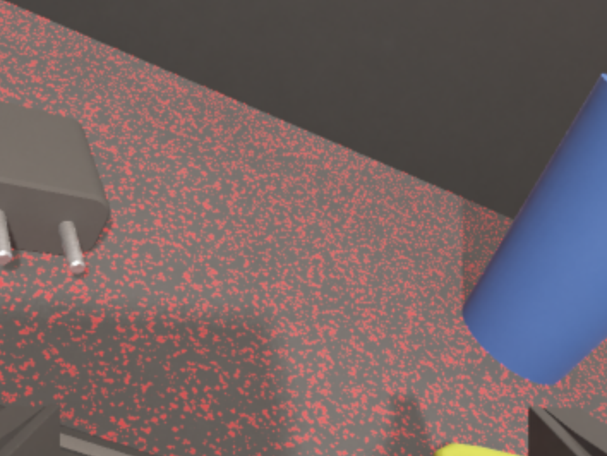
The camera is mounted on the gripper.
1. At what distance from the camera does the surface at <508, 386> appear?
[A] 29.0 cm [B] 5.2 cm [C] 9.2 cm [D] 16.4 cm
A
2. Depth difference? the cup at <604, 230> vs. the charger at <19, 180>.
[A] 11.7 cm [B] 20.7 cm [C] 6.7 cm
C
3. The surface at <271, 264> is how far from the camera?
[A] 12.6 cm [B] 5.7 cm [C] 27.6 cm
C
